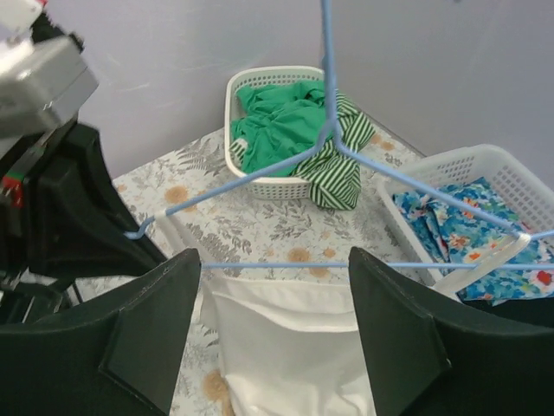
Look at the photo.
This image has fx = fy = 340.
deeper object, pixel (205, 347) vs pixel (185, 291) ... pixel (205, 347)
Euclidean pixel (235, 356)–pixel (205, 347) ... 10.7 cm
depth reading for pixel (521, 126) ... 57.5 cm
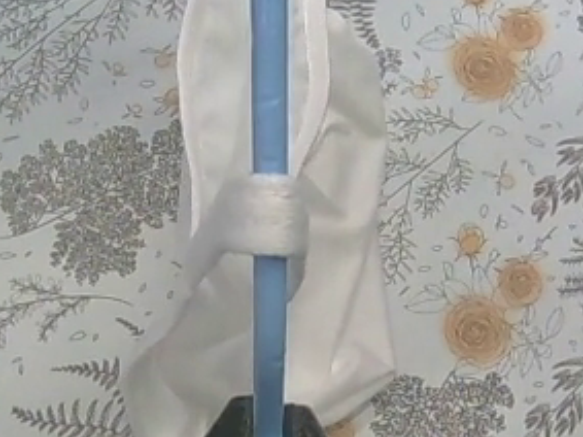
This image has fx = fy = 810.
deeper object, pixel (524, 384) vs pixel (551, 1) ... pixel (551, 1)
Euclidean pixel (52, 332)–pixel (524, 384) ... 26.7 cm
depth reading for pixel (7, 299) ... 43.0 cm
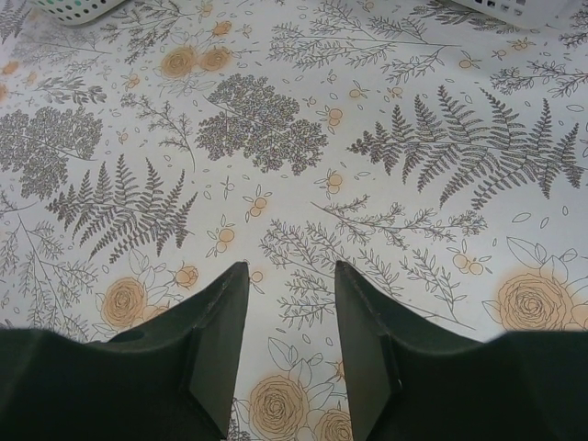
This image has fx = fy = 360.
deeper object, pixel (148, 100) vs pixel (480, 195) ... pixel (148, 100)
Euclidean pixel (341, 223)–pixel (480, 195) ... 9.7 cm
depth reading for pixel (70, 306) ... 29.8 cm
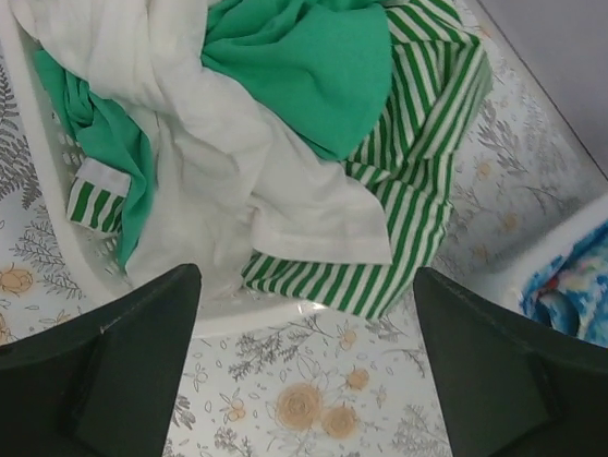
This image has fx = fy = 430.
deeper object, pixel (199, 395) vs pixel (294, 165) ... pixel (199, 395)
Euclidean pixel (320, 269)–pixel (170, 292) ... 16.4 cm
depth reading for pixel (425, 74) ... 27.0 cm
